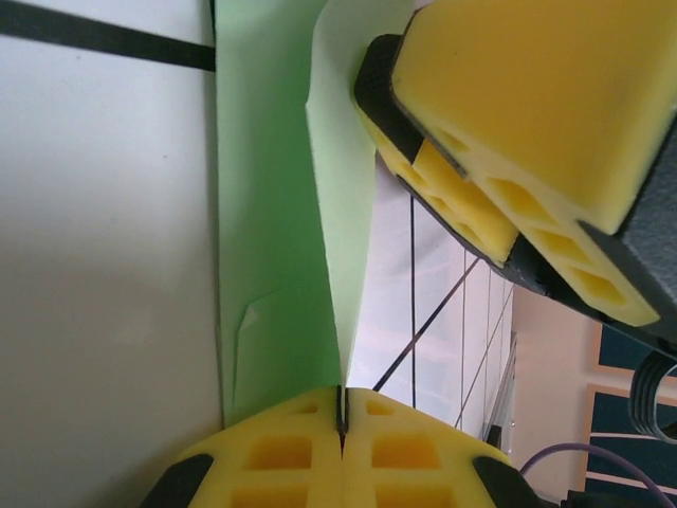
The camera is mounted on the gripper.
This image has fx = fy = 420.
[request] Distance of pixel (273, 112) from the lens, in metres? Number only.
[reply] 0.086
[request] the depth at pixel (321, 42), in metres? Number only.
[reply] 0.086
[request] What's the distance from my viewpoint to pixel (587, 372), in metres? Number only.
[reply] 0.606
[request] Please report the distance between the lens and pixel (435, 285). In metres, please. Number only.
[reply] 0.209
